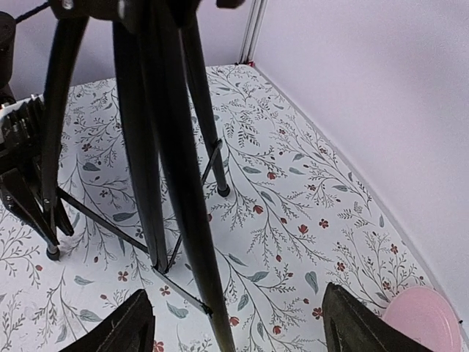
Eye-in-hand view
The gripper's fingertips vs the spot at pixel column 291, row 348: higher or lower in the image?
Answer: In the image, the gripper's fingertips appear higher than the spot at pixel column 291, row 348.
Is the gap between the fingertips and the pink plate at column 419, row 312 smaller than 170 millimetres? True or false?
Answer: False.
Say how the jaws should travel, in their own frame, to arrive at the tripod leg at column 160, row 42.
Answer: The hand-frame displacement from the fingertips to the tripod leg at column 160, row 42 is 2.2 centimetres to the left, 9.4 centimetres up and 0.8 centimetres forward.
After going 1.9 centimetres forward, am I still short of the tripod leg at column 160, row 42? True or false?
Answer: False.
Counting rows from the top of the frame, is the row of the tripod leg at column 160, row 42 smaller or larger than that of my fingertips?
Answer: The row number is smaller for the tripod leg at column 160, row 42.
